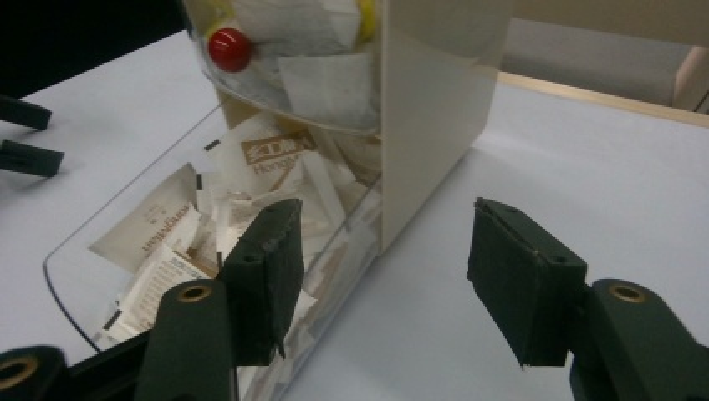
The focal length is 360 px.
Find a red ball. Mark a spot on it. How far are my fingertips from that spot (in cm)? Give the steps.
Where the fingertips would meet: pixel (382, 221), depth ≈ 11.2 cm
Red ball: pixel (229, 44), depth ≈ 14.3 cm
Ahead = object depth - fingertip depth = 14.3 - 11.2 = 3.1 cm
Right of the fingertips ≈ -5.8 cm
Down from the fingertips ≈ -6.8 cm
Distance = sqrt(ahead^2 + right^2 + down^2) = sqrt(3.1^2 + (-5.8)^2 + (-6.8)^2) = 9.5 cm
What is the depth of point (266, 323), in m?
0.07
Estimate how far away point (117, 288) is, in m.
0.23
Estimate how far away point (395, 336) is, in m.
0.20
